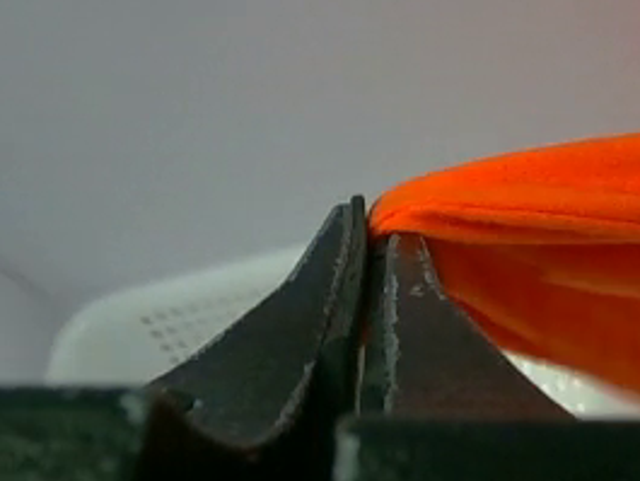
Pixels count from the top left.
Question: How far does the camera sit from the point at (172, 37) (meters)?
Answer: 0.393 m

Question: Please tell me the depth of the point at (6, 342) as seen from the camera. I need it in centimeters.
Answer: 57.2 cm

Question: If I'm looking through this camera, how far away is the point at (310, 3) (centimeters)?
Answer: 37.4 cm

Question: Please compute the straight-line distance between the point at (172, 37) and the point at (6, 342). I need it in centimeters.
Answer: 25.6 cm

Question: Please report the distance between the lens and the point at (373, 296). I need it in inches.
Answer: 4.3 in

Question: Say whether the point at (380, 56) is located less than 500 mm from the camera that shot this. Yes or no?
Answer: yes

